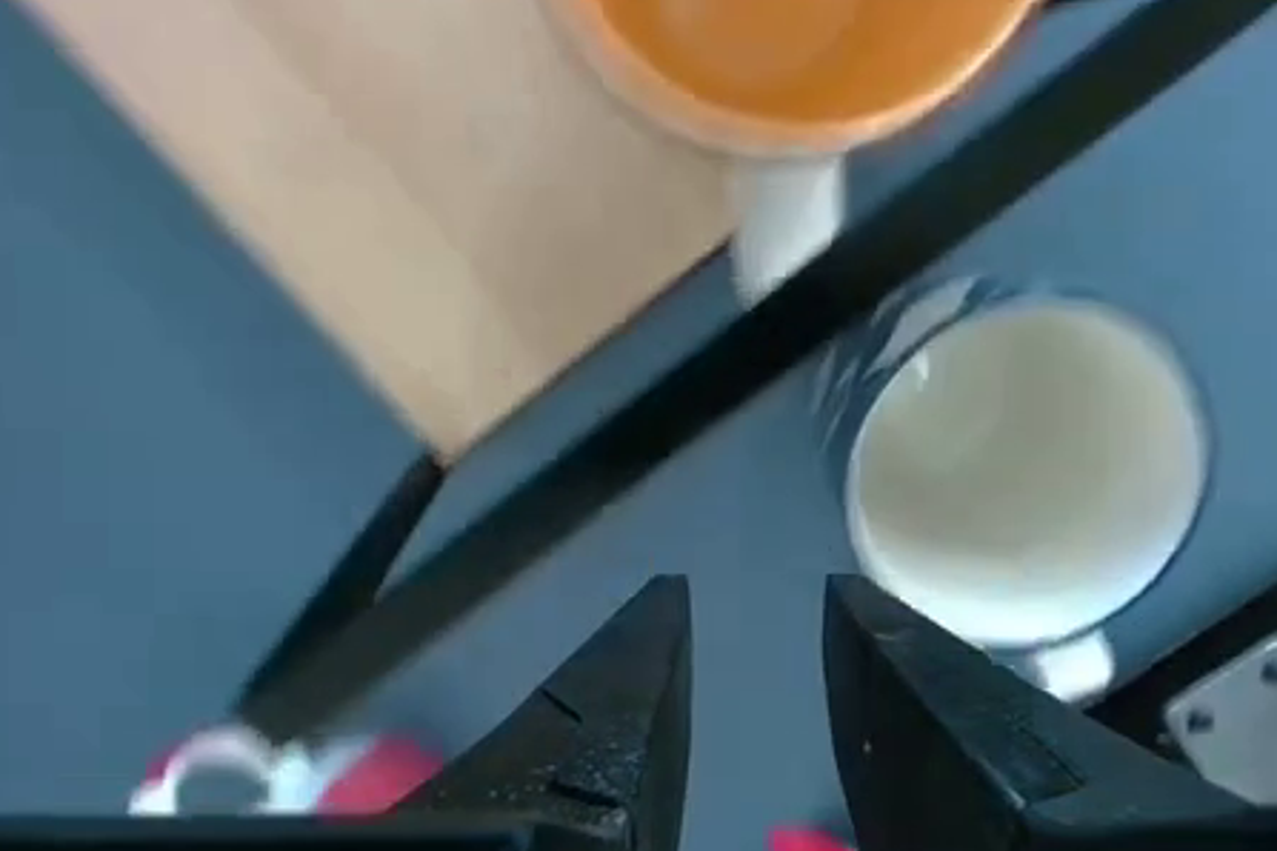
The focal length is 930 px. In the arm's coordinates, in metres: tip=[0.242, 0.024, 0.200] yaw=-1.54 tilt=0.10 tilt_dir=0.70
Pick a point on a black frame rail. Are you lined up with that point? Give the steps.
Black frame rail: at (724, 386)
Going straight down, the gripper lands at: (767, 353)
Offset right in the image ≈ -0.014 m
Offset up in the image ≈ -0.012 m
Image right, in the arm's axes = (cos(yaw), sin(yaw)) = (cos(-1.54), sin(-1.54)) = (0.031, -1.000)
Image up, in the arm's axes = (-sin(yaw), cos(yaw)) = (1.000, 0.031)
Move = offset right × image right + offset up × image up = -0.014 × (0.031, -1.000) + (-0.012) × (1.000, 0.031) = (-0.012, 0.014) m
Goal = tip + move = (0.242, 0.024) + (-0.012, 0.014) = (0.230, 0.038) m
Distance to move = √((-0.012)² + 0.014²) = 0.018 m
Lined up (within 0.02 m)? 0.018 < 0.02, so yes
